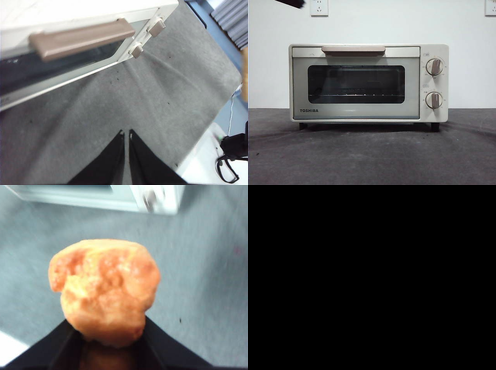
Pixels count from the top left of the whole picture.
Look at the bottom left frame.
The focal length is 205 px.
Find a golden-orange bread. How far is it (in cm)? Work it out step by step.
Pixel: (104, 287)
Endpoints: (48, 273), (152, 302)
Apparent size = √((152 - 48)² + (302 - 273)²) = 108 px
True size ≈ 4.5 cm
Distance from the camera = focal length · true size / apparent size = 205 · 4.5 / 108 = 8.5 cm
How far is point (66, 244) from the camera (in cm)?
42.4
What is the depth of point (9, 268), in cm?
46.0
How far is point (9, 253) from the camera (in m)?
0.474
